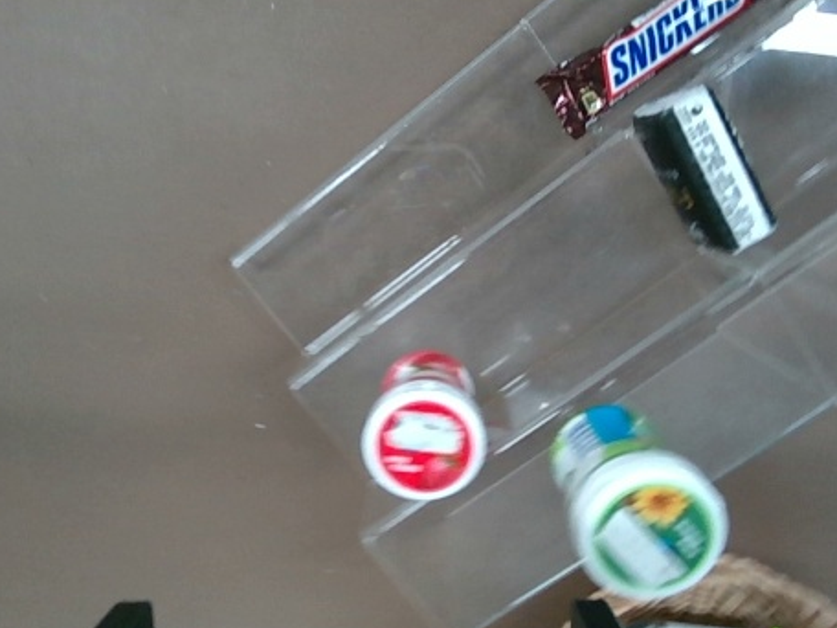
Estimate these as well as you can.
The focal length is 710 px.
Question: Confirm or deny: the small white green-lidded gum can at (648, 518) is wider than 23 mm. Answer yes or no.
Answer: yes

